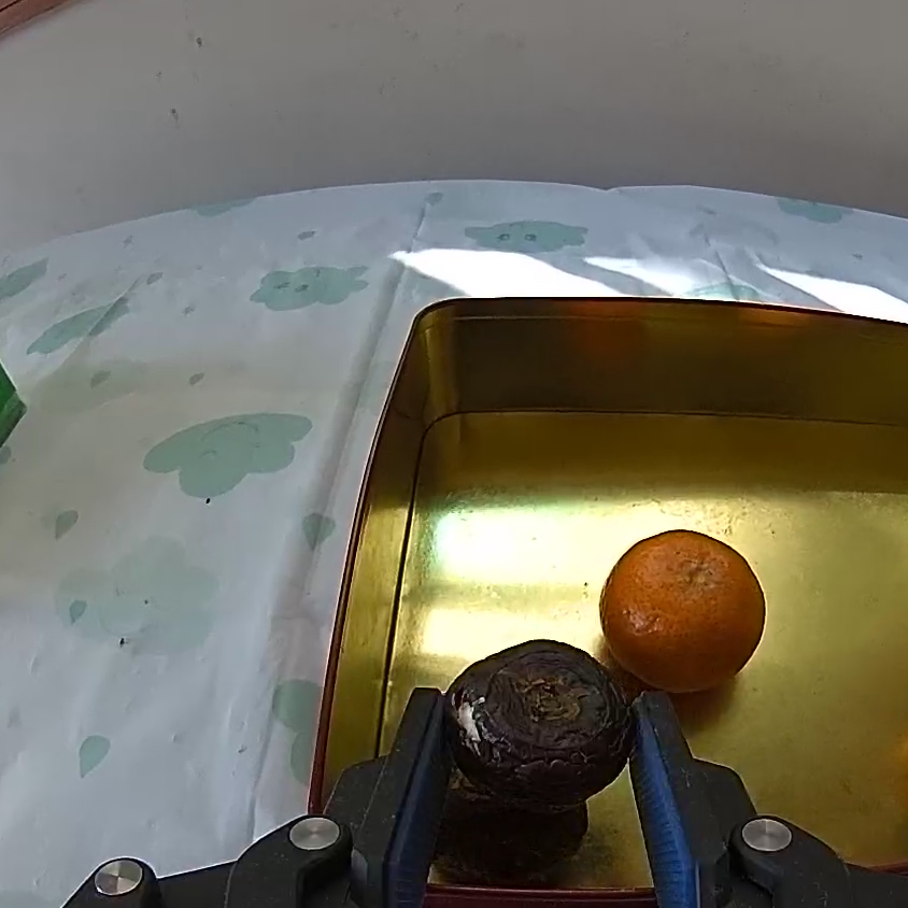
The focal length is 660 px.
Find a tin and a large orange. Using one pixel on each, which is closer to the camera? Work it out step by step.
Tin: at (750, 346), depth ~ 21.9 cm
Large orange: at (682, 610), depth ~ 15.4 cm
Compare the depths: 15.4 < 21.9
Answer: large orange
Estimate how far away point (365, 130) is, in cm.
47.7
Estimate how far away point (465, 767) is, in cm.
10.6
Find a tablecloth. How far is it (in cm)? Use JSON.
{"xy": [104, 562], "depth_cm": 19.7}
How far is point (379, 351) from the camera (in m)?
0.272
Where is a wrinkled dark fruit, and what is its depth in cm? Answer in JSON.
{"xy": [540, 718], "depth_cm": 10.6}
